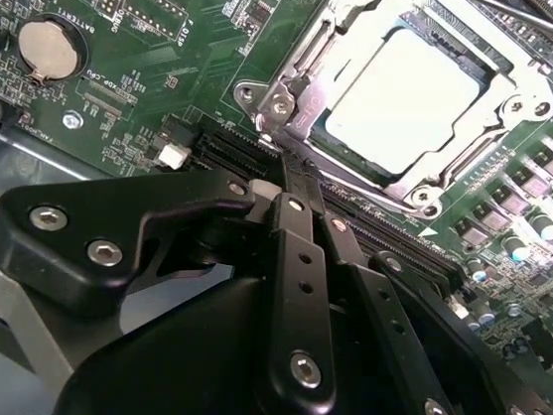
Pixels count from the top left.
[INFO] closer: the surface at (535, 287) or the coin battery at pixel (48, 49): coin battery at pixel (48, 49)
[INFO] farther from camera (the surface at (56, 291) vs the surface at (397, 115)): surface at (397, 115)
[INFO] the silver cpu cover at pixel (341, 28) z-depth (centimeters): 12.6
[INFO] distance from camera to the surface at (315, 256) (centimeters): 9.6
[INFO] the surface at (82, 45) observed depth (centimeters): 13.4
